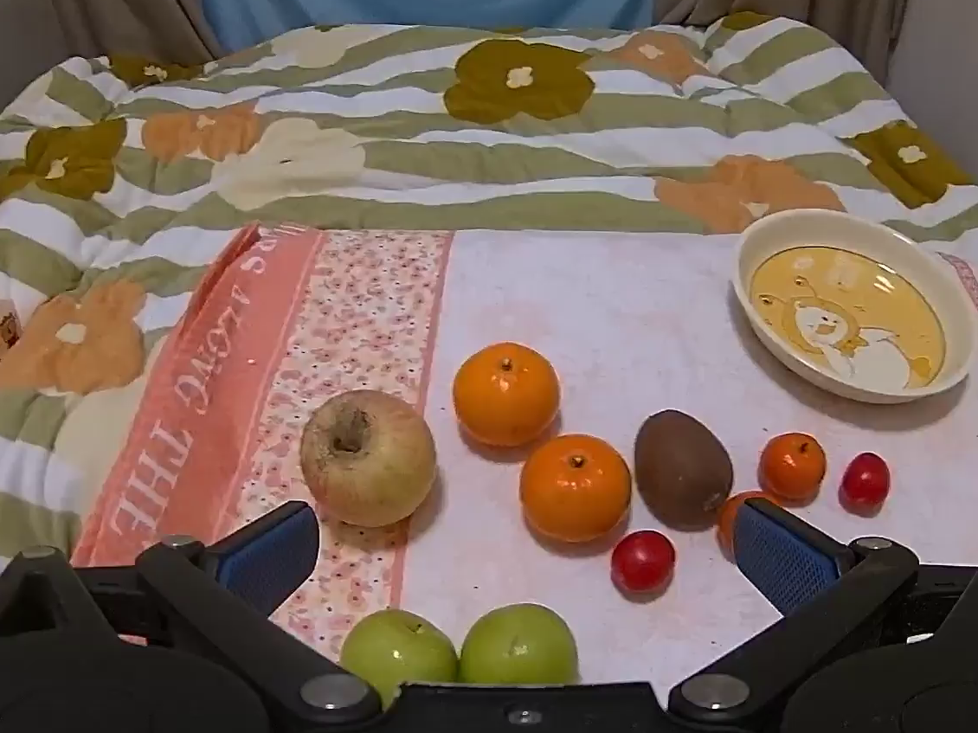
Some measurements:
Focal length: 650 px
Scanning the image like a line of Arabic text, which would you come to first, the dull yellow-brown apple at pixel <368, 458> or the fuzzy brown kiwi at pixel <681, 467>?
the fuzzy brown kiwi
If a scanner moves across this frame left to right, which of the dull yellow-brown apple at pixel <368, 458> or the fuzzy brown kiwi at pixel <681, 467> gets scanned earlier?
the dull yellow-brown apple
